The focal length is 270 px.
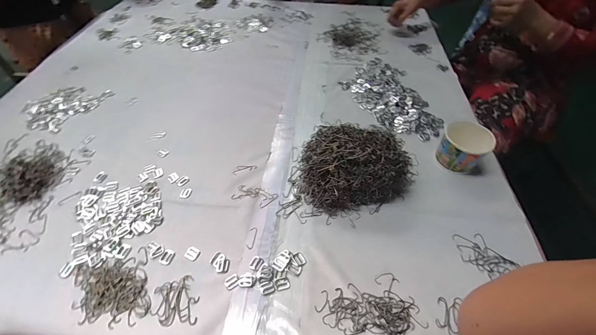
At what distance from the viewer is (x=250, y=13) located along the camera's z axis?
1.023 m

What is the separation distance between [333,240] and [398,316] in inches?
5.75

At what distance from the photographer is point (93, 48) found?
0.854m

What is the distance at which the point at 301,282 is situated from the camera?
430mm

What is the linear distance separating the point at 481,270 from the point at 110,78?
3.222 ft

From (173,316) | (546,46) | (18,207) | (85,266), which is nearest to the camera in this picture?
(173,316)

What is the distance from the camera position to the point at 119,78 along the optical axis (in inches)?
30.05

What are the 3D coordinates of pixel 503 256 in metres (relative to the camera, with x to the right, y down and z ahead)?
(0.346, 0.150, 0.458)

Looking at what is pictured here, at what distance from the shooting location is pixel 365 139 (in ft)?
1.587

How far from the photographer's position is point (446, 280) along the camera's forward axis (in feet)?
1.428

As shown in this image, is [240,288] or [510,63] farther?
[510,63]

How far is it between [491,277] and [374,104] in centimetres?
43.9

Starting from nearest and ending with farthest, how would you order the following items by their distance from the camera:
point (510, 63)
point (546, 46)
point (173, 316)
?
1. point (173, 316)
2. point (546, 46)
3. point (510, 63)

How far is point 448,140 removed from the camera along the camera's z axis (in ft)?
1.749

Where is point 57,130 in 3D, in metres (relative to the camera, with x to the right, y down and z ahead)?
(-0.563, -0.087, 0.637)

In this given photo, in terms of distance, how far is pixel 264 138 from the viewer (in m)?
0.628

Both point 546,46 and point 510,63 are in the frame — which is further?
point 510,63

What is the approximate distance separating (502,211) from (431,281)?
20.8 cm

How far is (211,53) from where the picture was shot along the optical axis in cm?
84.1

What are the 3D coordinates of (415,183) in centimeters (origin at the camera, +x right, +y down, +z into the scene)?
(23.6, 3.2, 54.7)

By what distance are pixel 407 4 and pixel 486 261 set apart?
0.779 metres

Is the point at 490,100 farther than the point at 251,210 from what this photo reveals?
Yes

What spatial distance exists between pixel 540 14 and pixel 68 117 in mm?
1108
